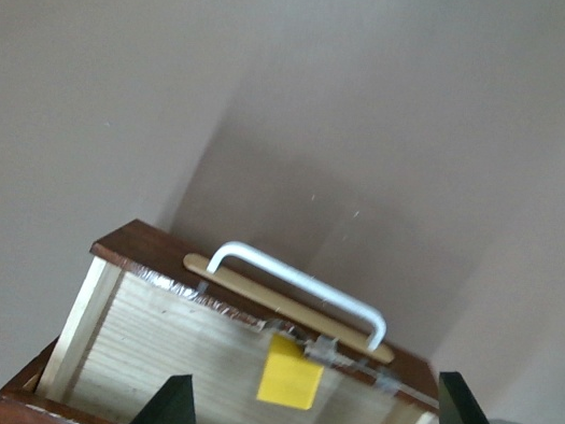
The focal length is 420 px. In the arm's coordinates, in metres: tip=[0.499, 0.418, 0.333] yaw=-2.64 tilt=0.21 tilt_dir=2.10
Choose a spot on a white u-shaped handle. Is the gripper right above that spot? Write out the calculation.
White u-shaped handle: pixel (240, 250)
Spot straight below the gripper: (330, 189)
Offset right in the picture ≈ -0.072 m
Offset up in the picture ≈ -0.015 m
Picture right, in the arm's axes = (cos(yaw), sin(yaw)) = (cos(-2.64), sin(-2.64)) = (-0.877, -0.481)
Picture up, in the arm's axes = (-sin(yaw), cos(yaw)) = (0.481, -0.877)
Move = offset right · picture right + offset up · picture up = -0.072 · (-0.877, -0.481) + (-0.015) · (0.481, -0.877) = (0.056, 0.048) m
Goal = tip + move = (0.499, 0.418) + (0.056, 0.048) = (0.555, 0.466) m
Length of the move = √(0.056² + 0.048²) = 0.074 m
Lined up (within 0.02 m)? 0.074 ≥ 0.02, so no
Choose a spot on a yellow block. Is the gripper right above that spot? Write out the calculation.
Yellow block: pixel (291, 379)
Spot straight below the gripper: (330, 189)
Offset right in the picture ≈ -0.033 m
Offset up in the picture ≈ -0.125 m
Picture right, in the arm's axes = (cos(yaw), sin(yaw)) = (cos(-2.64), sin(-2.64)) = (-0.877, -0.481)
Picture up, in the arm's axes = (-sin(yaw), cos(yaw)) = (0.481, -0.877)
Move = offset right · picture right + offset up · picture up = -0.033 · (-0.877, -0.481) + (-0.125) · (0.481, -0.877) = (-0.031, 0.125) m
Goal = tip + move = (0.499, 0.418) + (-0.031, 0.125) = (0.468, 0.543) m
Length of the move = √((-0.031)² + 0.125²) = 0.129 m
Lined up (within 0.02 m)? 0.129 ≥ 0.02, so no
